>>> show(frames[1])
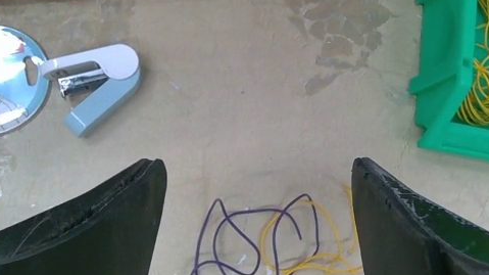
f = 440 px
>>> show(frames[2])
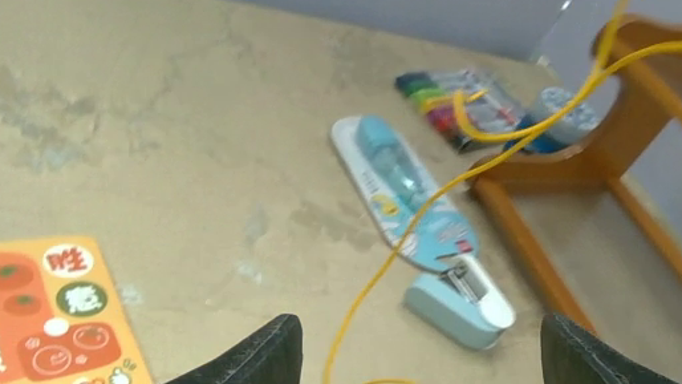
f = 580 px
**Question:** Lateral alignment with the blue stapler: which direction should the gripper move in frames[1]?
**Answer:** Left

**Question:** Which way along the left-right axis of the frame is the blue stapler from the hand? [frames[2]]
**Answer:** Right

